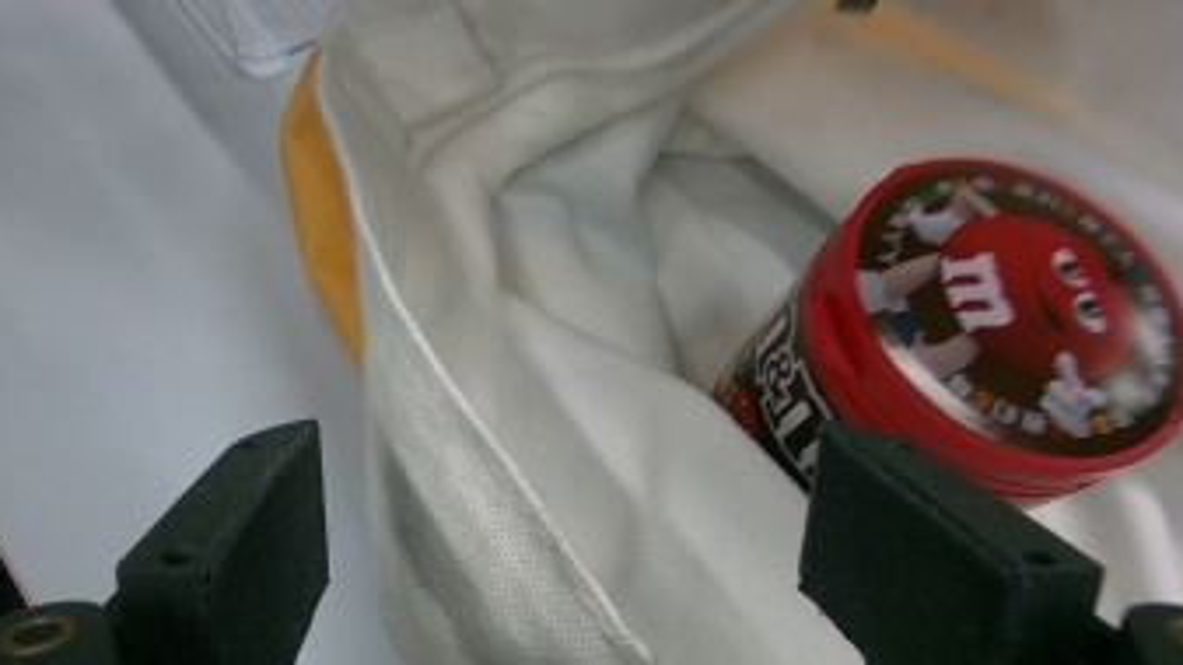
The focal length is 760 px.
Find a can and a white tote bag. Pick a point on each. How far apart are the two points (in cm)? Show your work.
Can: at (981, 330), depth ~ 12.5 cm
White tote bag: at (610, 152), depth ~ 18.6 cm
Gap in the image plane ~ 7.3 cm
Depth gap = 18.6 - 12.5 = 6.1 cm
Total distance = sqrt(gap in the image plane**2 + depth gap**2) = sqrt(7.3**2 + 6.1**2) = 9.5 cm
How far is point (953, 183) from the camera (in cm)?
13.9
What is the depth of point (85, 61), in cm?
22.5
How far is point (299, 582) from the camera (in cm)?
9.0
